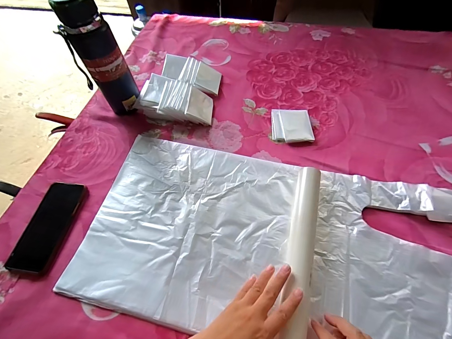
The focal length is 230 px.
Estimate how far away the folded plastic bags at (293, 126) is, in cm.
51.4
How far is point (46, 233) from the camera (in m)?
0.42
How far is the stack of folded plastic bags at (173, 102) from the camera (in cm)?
54.7
